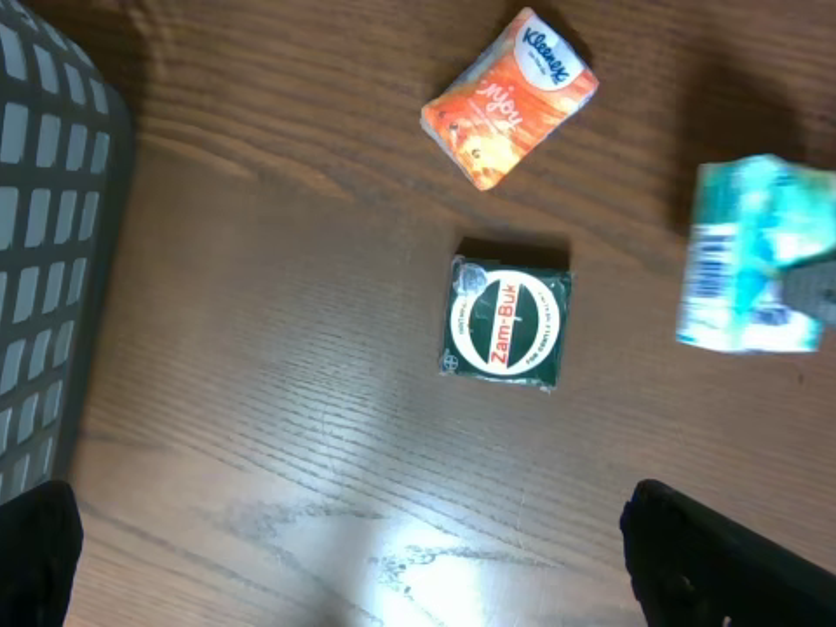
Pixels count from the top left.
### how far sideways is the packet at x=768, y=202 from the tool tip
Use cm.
17 centimeters to the right.

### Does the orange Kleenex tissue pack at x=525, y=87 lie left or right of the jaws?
Right.

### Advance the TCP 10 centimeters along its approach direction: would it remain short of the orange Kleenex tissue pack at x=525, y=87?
Yes.

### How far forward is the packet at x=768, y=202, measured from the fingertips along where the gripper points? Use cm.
15 centimeters.

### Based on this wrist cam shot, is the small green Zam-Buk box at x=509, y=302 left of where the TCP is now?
No.

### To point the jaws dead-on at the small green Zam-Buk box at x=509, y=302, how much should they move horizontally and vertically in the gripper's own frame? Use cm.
8 centimeters to the right and 5 centimeters down.

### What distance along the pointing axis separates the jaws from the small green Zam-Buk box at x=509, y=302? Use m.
0.20 meters.

